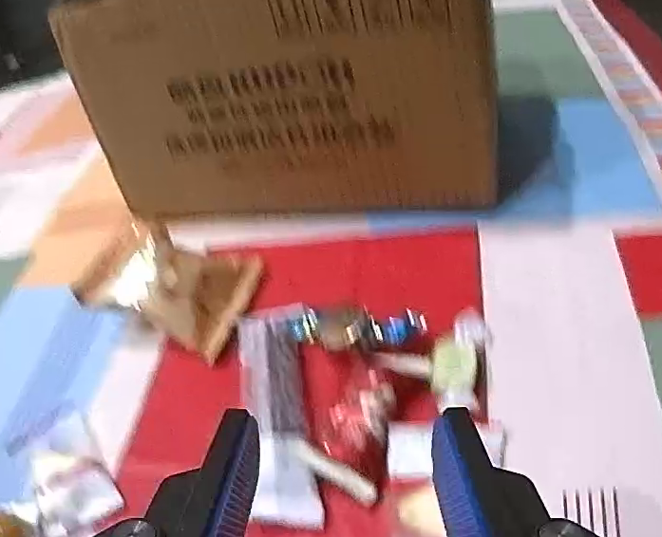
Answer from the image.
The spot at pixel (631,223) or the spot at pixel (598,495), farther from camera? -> The spot at pixel (631,223).
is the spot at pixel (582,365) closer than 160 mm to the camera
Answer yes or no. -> No.
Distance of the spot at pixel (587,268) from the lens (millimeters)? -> 268 mm.
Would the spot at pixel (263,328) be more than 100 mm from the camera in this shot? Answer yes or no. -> Yes.
